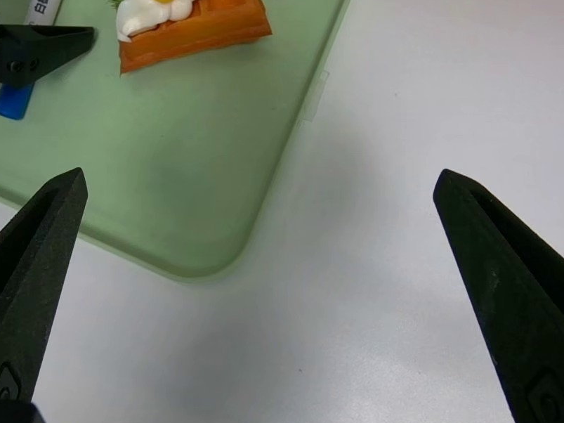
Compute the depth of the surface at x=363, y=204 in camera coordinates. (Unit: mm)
About 253 mm.
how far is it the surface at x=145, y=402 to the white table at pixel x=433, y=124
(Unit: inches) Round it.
I get 9 in.
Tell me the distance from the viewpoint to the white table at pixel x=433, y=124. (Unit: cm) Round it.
Somewhere near 26 cm.
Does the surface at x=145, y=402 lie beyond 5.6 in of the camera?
Yes.
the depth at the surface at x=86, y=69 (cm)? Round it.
The depth is 27 cm.
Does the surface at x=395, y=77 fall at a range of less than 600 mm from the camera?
Yes.
